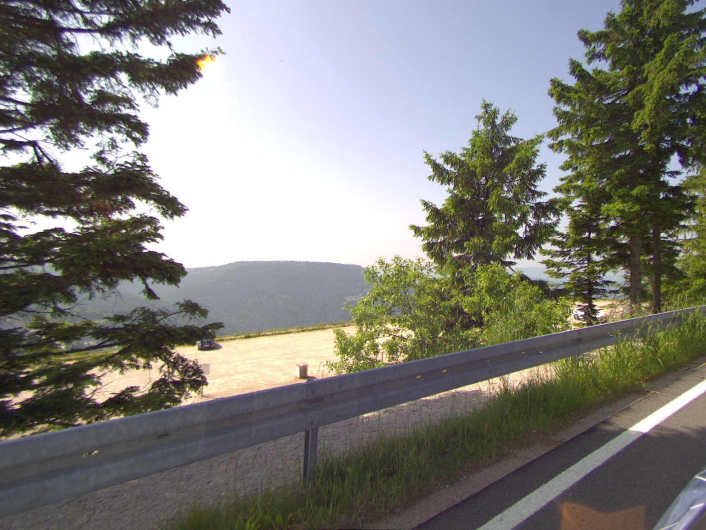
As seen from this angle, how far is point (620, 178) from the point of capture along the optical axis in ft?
57.0

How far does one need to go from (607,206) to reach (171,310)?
50.7 feet

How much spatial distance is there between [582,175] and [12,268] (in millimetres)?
20360

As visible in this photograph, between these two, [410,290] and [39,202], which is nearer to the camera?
[39,202]

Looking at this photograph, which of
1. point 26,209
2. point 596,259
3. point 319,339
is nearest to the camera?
point 26,209

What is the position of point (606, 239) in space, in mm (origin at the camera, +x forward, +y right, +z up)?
(19495, 11353, 1110)

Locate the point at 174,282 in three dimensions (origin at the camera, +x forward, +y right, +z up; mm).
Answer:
(5721, -2309, -211)

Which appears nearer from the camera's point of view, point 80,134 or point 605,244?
point 80,134

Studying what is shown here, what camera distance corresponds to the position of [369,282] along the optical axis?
832cm

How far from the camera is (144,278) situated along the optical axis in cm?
534

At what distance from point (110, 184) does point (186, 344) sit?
43375mm

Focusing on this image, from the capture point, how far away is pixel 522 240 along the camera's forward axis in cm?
1151

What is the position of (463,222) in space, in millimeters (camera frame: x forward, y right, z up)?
(12061, 3068, 1130)

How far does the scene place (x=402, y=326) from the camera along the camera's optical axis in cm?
764

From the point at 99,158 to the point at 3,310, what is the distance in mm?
2626

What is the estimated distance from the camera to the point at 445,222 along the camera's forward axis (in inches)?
475

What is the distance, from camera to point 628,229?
1679 centimetres

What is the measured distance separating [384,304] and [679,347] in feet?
16.8

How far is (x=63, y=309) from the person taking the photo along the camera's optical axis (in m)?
6.05

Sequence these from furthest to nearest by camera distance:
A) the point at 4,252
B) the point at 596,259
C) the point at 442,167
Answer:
the point at 596,259, the point at 442,167, the point at 4,252

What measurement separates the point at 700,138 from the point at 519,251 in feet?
33.5

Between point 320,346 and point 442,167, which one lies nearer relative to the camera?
point 442,167

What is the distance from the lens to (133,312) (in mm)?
7279
